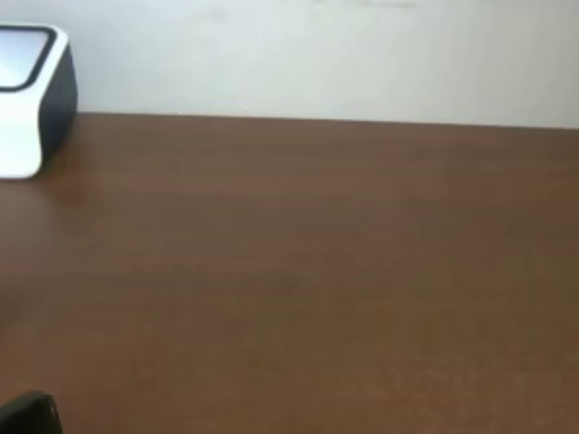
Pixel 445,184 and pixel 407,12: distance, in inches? Roughly 6.8 in.
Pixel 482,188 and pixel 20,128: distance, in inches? Roughly 14.2 in.
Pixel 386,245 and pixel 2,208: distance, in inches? Roughly 10.9 in.
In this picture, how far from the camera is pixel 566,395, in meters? Estimated at 0.317 m.
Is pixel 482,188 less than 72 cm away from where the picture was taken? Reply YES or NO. YES
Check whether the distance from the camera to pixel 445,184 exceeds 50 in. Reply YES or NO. NO
